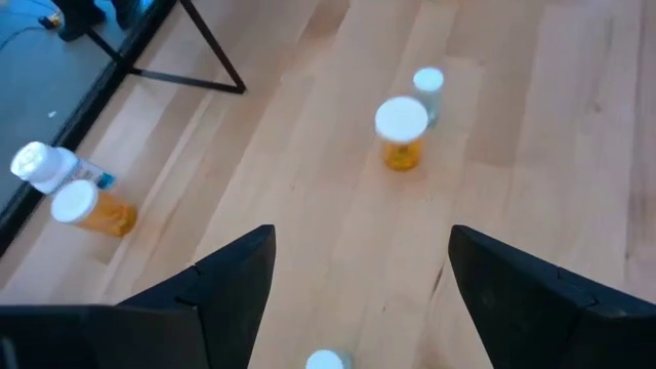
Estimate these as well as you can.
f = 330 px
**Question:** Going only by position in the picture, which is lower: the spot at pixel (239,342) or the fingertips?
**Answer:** The spot at pixel (239,342).

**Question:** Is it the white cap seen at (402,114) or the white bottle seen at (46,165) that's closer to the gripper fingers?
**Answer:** The white cap.

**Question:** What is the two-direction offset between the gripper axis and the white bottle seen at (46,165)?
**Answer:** 11.9 inches to the left; 1.5 inches down.

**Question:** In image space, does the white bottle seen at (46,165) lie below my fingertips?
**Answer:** No.

